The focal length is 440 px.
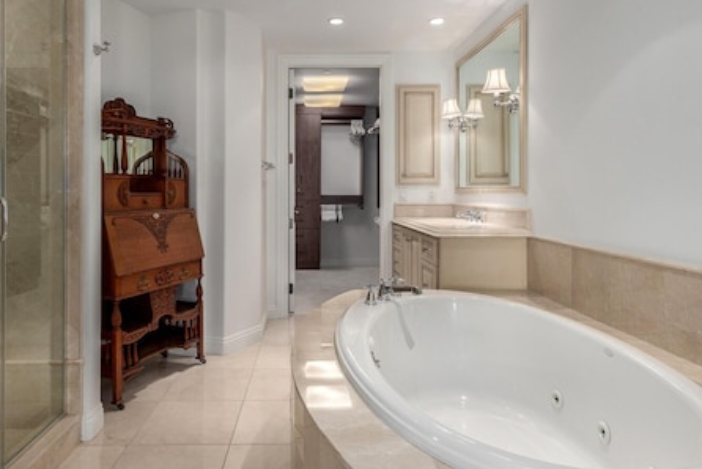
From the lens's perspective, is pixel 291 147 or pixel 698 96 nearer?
pixel 698 96

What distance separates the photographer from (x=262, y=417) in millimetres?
2123

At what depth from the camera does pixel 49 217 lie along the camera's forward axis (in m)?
1.74

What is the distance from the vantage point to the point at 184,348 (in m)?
2.65

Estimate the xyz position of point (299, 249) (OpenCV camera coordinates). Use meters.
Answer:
(-0.71, 0.18, 5.95)

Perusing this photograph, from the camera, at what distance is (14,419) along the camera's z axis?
156cm

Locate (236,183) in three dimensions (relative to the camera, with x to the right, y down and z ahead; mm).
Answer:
(-779, -350, 2911)

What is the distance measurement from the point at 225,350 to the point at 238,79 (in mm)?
1800

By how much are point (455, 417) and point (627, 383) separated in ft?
2.19

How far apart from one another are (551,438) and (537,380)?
21 cm

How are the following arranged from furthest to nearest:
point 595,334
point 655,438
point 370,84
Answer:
point 370,84 > point 595,334 > point 655,438

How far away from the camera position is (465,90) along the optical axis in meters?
3.48

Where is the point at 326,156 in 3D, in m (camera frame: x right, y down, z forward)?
(-0.37, -1.11, 6.20)

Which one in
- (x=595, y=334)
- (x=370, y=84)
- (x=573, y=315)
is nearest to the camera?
(x=595, y=334)

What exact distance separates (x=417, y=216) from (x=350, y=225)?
262 cm

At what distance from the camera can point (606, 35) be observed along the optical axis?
1853 millimetres

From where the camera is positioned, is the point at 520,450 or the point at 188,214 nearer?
the point at 520,450

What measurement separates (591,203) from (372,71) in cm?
297

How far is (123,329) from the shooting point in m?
2.19

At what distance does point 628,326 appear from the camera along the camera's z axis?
177 centimetres

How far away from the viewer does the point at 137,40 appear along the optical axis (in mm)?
2666

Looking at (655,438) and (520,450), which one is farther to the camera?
(520,450)

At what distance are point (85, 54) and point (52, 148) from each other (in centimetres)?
44
